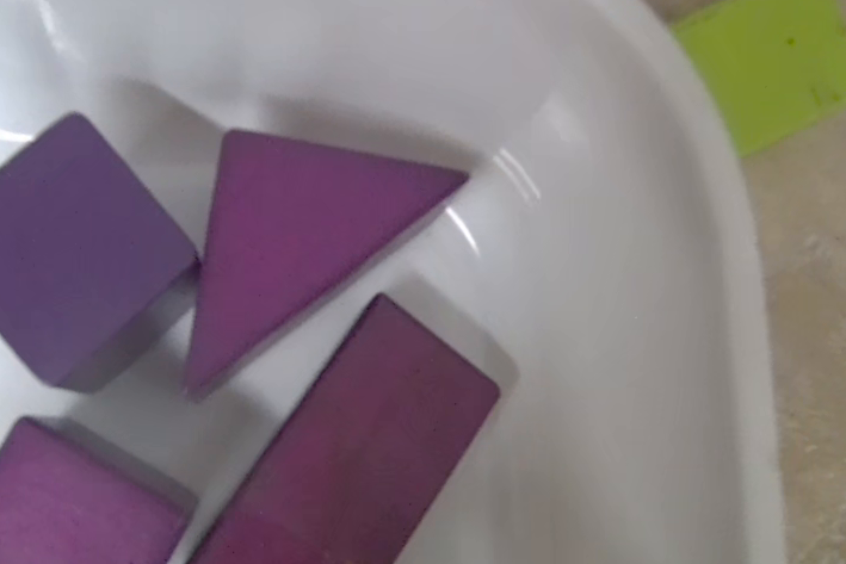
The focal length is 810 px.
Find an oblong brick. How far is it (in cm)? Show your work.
Pixel: (341, 479)
Opposite edges: (270, 441), (409, 538)
Size in the image = sqrt((409 - 270)**2 + (538 - 441)**2) = 169 px
Actual size ~ 2.9 cm
Depth = focal length * actual size / size in the image = 810 * 2.9 / 169 = 13.9 cm
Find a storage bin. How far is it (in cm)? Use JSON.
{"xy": [741, 279], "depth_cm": 10.4}
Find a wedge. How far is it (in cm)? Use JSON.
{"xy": [307, 231], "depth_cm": 13.2}
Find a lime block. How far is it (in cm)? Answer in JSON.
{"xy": [770, 62], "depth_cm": 16.9}
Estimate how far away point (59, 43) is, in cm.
13.6
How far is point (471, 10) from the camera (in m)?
0.12
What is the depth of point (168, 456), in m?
0.15
